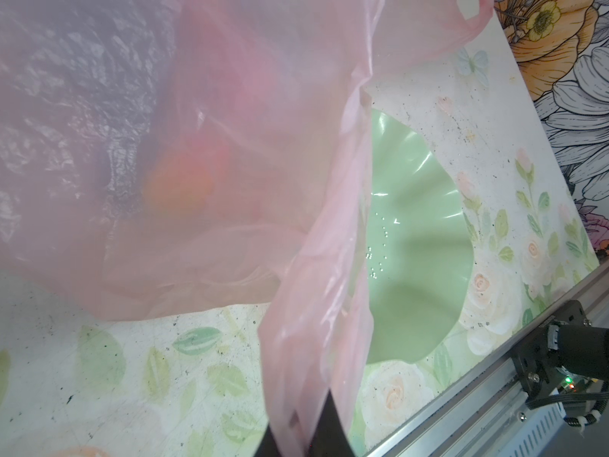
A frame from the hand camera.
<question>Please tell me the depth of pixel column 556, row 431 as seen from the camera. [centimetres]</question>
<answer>36.4 cm</answer>
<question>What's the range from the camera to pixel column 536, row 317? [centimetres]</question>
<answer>39.9 cm</answer>
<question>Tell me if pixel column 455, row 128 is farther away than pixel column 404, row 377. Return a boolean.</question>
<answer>true</answer>
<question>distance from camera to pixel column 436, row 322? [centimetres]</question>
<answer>24.6 cm</answer>
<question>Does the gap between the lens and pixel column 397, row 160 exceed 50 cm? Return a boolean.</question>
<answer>false</answer>
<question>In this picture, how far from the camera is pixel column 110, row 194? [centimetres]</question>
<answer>20.1 cm</answer>
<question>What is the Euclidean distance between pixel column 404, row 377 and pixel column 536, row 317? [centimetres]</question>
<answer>27.3 cm</answer>
